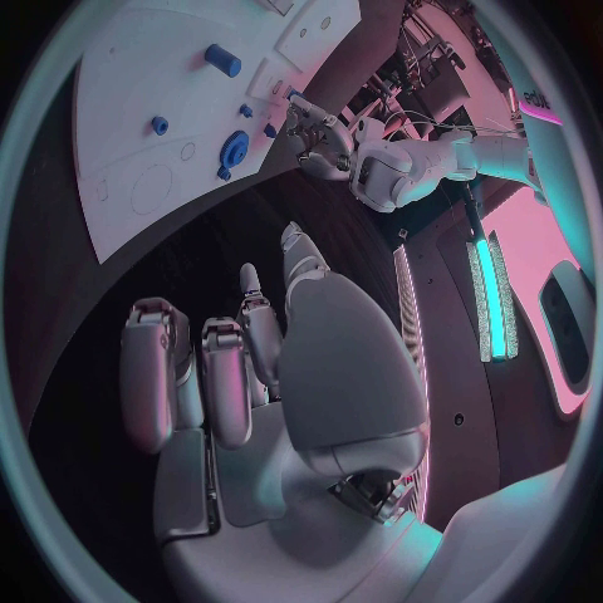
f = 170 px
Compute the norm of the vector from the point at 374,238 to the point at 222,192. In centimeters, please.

246.5 centimeters

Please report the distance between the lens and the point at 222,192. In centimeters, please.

34.2 centimeters

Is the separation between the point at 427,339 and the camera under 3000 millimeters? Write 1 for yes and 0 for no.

1

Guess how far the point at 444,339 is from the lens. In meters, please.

1.232 meters

